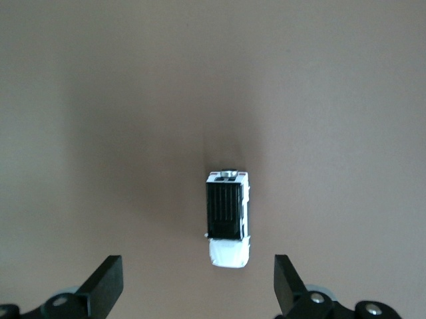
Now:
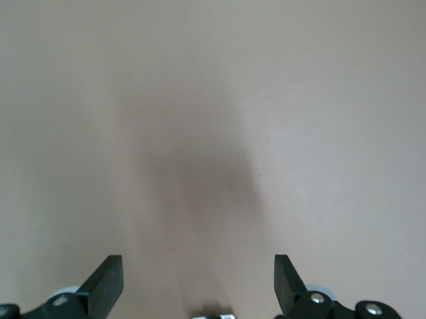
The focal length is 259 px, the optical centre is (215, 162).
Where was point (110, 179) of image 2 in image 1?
[148, 34]
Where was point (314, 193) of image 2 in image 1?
[334, 69]
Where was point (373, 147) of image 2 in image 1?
[401, 30]
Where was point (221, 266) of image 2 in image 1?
[235, 126]
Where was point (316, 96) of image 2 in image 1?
out of view
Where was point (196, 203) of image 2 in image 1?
[223, 65]
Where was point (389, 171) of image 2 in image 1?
[410, 56]
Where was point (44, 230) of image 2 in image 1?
[81, 75]
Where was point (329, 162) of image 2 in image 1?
[355, 40]
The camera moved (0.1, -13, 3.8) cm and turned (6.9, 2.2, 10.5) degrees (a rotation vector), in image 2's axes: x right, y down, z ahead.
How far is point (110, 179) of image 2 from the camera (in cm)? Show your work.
In image 1: (148, 34)
Lens distortion: small
Without the rotation = (148, 34) rotated by (-6.9, -2.2, -10.5) degrees = (122, 84)
Shift in y = 84 - 179 = -95 px
Pixels from centre = 84 - 162 = -78 px
Depth = (focal length · move down - pixels from centre · move ahead) / shift = (259 · (-13) - (-78) · 3.8) / (-95) = (-3367 - (-296.4)) / (-95) = -3070.6 / (-95) = 32.3 cm
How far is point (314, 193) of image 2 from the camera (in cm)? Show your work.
In image 1: (334, 69)
Lens distortion: small
Without the rotation = (334, 69) rotated by (-6.9, -2.2, -10.5) degrees = (303, 86)
Shift in y = 86 - 193 = -107 px
Pixels from centre = 86 - 162 = -76 px
Depth = (focal length · move down - pixels from centre · move ahead) / shift = (259 · (-13) - (-76) · 3.8) / (-107) = (-3367 - (-288.8)) / (-107) = -3078.2 / (-107) = 28.8 cm
